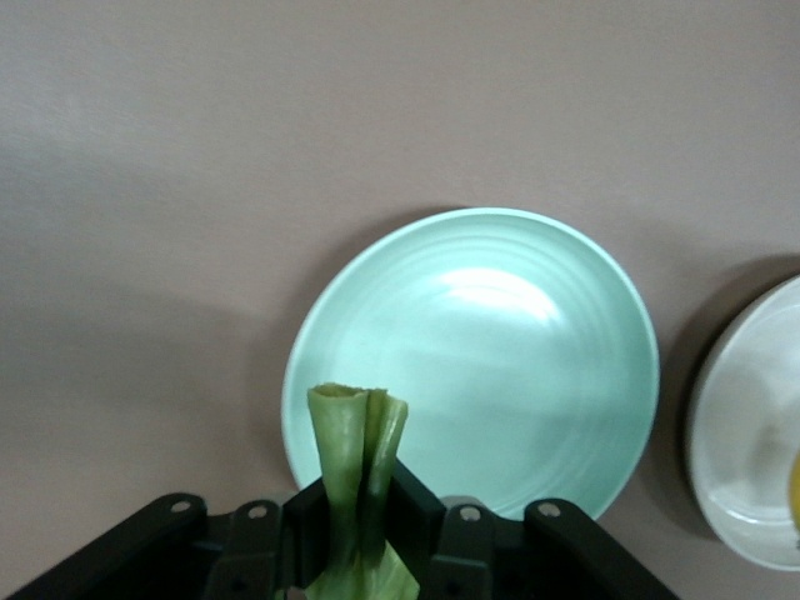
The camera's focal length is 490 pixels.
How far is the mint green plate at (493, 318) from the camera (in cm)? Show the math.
Real size ≈ 18.9 cm
Edge pixels: (299, 332), (656, 385)
Size in pixels = √((656 - 299)² + (385 - 332)²) = 361 px
Distance from the camera = focal length × real size / size in pixels = 490 × 18.9 / 361 = 25.7 cm
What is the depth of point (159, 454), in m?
0.25
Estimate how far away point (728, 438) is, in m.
0.28
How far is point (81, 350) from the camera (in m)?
0.23
